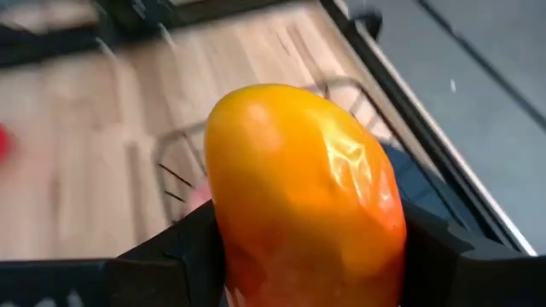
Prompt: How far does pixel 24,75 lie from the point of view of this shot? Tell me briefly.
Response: The depth of pixel 24,75 is 0.462 m.

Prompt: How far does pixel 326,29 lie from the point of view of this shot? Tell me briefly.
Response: The depth of pixel 326,29 is 0.517 m.

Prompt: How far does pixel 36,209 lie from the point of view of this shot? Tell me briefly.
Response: The depth of pixel 36,209 is 0.353 m.

